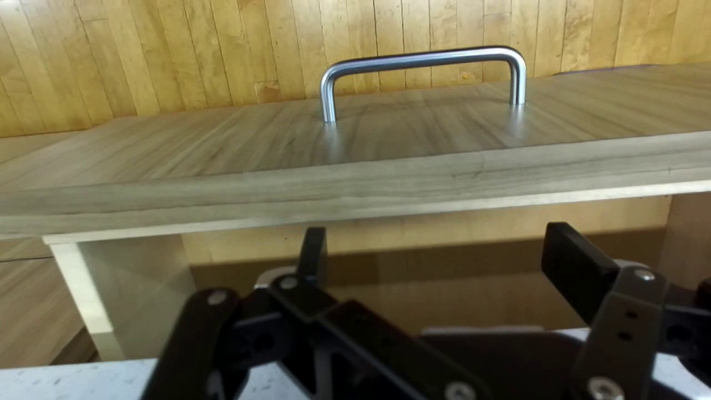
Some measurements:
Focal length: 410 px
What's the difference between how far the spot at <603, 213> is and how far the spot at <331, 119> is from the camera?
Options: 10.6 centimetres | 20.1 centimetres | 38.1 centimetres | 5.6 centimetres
5.6 centimetres
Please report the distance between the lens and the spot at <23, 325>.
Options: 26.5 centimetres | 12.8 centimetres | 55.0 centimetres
26.5 centimetres
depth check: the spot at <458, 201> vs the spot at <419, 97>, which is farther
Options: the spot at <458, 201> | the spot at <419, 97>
the spot at <419, 97>
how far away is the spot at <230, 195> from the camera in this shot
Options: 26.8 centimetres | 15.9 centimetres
15.9 centimetres
